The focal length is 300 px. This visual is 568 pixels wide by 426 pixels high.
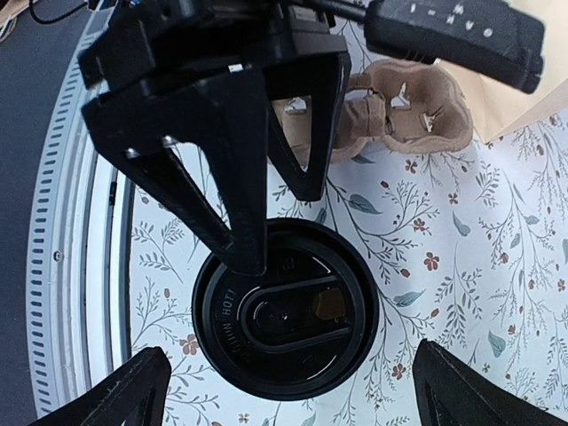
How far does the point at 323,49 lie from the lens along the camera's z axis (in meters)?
0.11

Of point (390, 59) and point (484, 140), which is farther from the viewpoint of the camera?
point (484, 140)

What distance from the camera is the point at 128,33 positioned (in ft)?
0.22

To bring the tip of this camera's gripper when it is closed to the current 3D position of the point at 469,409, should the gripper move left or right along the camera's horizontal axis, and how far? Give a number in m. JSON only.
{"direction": "right", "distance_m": 0.046}

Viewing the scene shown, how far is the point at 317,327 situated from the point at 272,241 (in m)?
0.04

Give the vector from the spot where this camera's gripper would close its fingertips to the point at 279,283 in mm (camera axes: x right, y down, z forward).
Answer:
(-4, -21, 35)

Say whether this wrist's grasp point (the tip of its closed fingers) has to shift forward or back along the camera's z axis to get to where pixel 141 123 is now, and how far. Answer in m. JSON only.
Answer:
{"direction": "back", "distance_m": 0.017}

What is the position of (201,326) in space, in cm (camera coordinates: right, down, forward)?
(-3.9, 5.2, 12.8)

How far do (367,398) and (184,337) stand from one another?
0.17 meters

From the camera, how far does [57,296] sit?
9.28 inches

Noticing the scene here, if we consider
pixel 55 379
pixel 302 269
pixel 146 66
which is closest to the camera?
pixel 146 66

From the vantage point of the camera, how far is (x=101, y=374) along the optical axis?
0.728 ft

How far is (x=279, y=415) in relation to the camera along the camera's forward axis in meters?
0.22

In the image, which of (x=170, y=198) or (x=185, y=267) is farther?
(x=185, y=267)

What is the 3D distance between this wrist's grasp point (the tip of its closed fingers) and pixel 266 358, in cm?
3.3

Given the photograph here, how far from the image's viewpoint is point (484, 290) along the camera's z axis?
249 millimetres

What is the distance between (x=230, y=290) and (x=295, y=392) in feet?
0.18

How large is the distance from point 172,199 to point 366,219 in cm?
19.5

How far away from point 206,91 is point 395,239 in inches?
9.22

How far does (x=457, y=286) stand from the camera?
25.0cm

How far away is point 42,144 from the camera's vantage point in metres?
0.27

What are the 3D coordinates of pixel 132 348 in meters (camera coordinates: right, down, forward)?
(-0.138, 0.124, 0.231)

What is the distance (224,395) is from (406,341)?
0.17 metres

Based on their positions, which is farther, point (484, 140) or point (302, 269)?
point (484, 140)

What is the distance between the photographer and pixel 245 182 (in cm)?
8.4

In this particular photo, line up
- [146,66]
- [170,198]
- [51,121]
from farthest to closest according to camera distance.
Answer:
[51,121]
[170,198]
[146,66]

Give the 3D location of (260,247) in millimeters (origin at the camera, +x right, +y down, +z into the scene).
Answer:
(-9, 13, 106)
